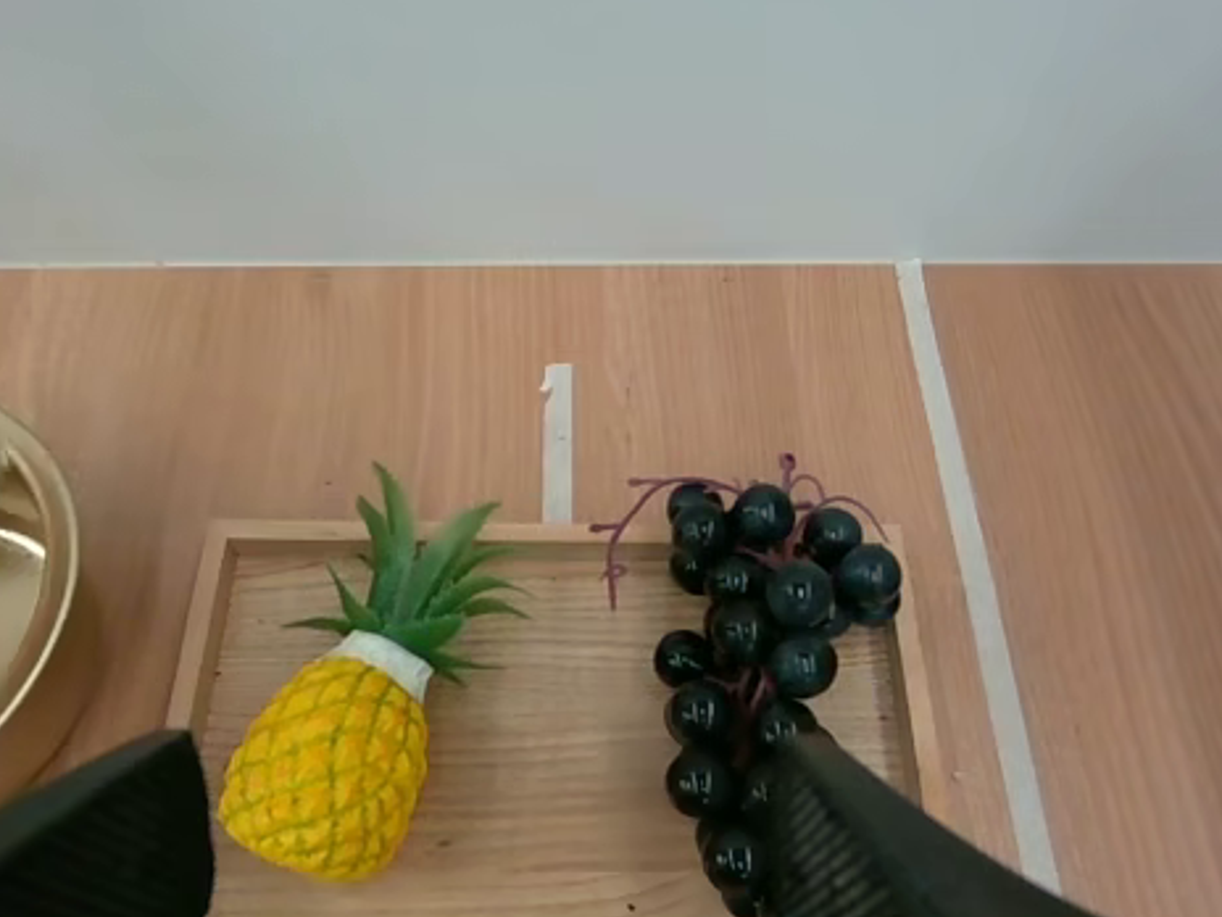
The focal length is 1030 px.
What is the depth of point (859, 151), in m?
0.42
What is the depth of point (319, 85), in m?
0.39
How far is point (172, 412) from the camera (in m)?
0.44
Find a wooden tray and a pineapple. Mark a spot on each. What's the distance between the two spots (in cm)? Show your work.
Wooden tray: at (549, 876), depth ~ 33.6 cm
Pineapple: at (325, 776), depth ~ 29.4 cm
Gap in the image plane ~ 7.6 cm
Depth gap = 33.6 - 29.4 = 4.2 cm
Distance = sqrt(gap in the image plane**2 + depth gap**2) = sqrt(7.6**2 + 4.2**2) = 8.7 cm
